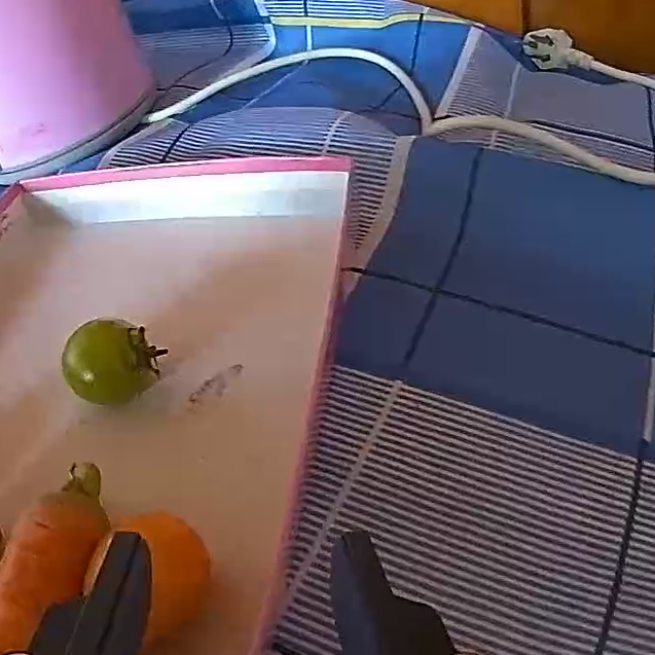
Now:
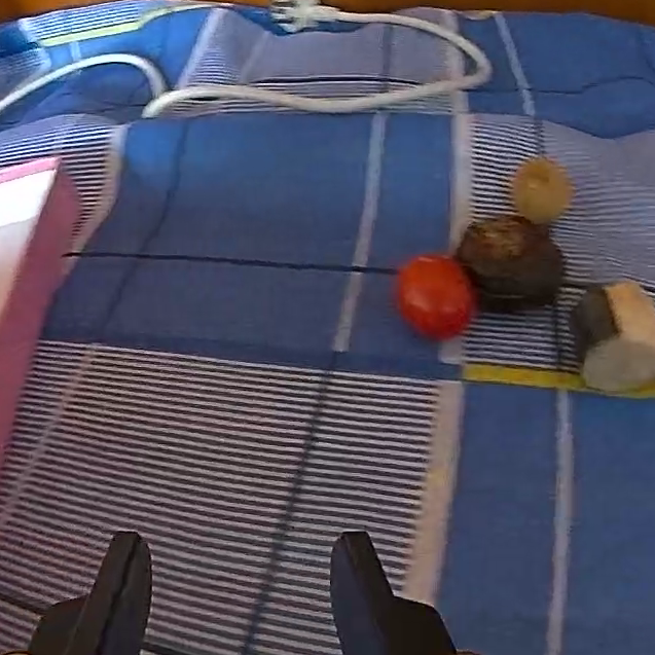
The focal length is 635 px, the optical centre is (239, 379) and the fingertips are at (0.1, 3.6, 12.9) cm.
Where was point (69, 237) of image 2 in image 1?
[351, 249]
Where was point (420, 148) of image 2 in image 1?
out of view
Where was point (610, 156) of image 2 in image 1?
out of view
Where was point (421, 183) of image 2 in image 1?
out of view
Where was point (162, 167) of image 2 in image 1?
[451, 196]
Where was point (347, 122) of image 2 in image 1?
[638, 195]
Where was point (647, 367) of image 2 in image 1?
out of view
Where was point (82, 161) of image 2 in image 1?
[362, 167]
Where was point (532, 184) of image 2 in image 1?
out of view
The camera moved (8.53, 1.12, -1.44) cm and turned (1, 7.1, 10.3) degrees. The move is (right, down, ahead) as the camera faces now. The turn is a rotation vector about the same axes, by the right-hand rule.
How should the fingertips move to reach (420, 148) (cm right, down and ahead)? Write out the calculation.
Same point in image 1: out of view, so can't triangulate
Estimated depth: about 26.4 cm
Right of the camera: about 8.1 cm
Down from the camera: about -10.4 cm
Offset = (right, down, depth) - fingertips = (8.1, -10.4, 26.4) - (0.1, 3.6, 12.9) = (8.0, -14.0, 13.5) cm
Would the fingertips close on that exact spot? no
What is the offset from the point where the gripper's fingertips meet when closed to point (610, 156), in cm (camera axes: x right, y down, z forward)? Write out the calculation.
Same point in image 1: out of view, so can't triangulate
Estimated depth: about 24.0 cm
Right of the camera: about 16.9 cm
Down from the camera: about -10.2 cm
Offset = (right, down, depth) - fingertips = (16.9, -10.2, 24.0) - (0.1, 3.6, 12.9) = (16.8, -13.8, 11.1) cm
Would the fingertips close on that exact spot? no
